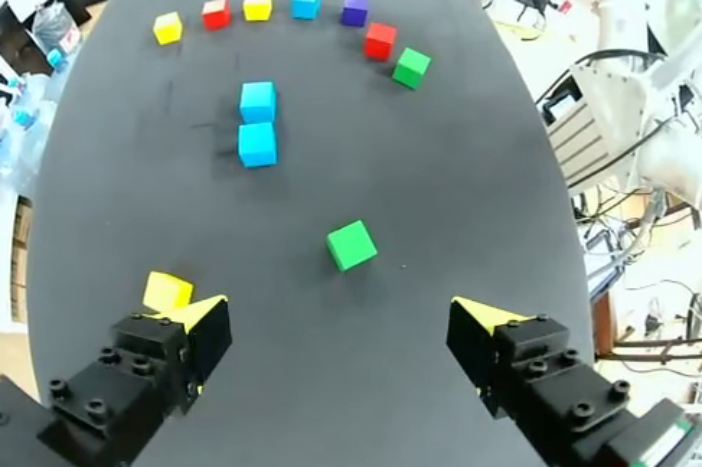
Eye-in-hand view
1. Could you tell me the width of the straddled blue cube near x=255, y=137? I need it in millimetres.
About 35 mm, judging by the image.
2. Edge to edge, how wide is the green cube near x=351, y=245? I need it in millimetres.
Maybe 31 mm.
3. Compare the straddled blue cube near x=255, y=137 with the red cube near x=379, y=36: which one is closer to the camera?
The straddled blue cube, I think.
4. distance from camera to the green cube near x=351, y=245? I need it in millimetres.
231 mm or so.
